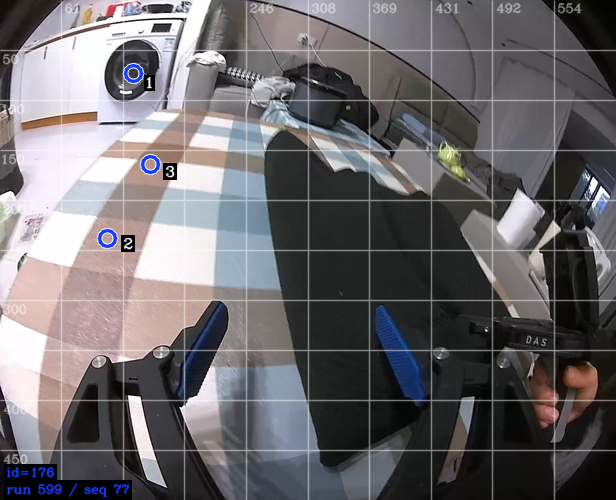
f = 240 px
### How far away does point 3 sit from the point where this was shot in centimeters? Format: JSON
{"result_cm": 31.2}

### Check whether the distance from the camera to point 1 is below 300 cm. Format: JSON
{"result": true}

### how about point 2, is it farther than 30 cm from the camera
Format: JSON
{"result": false}

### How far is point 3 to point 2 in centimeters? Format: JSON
{"result_cm": 17.5}

